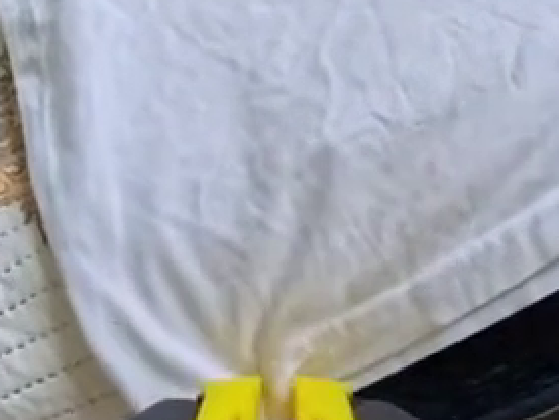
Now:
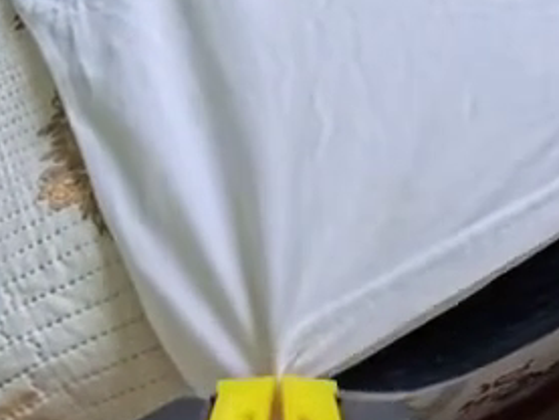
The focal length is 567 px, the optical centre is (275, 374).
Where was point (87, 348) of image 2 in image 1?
[32, 392]
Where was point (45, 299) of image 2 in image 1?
out of view
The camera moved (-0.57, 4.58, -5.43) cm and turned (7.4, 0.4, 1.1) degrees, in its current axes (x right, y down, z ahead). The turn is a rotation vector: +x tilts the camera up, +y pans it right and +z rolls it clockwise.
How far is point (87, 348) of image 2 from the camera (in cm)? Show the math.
Same point in image 1: (32, 392)
Lens distortion: too large to triangulate
Estimated depth ≈ 25.3 cm
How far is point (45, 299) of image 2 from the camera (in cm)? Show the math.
Same point in image 1: out of view, so can't triangulate
Estimated depth ≈ 25.5 cm
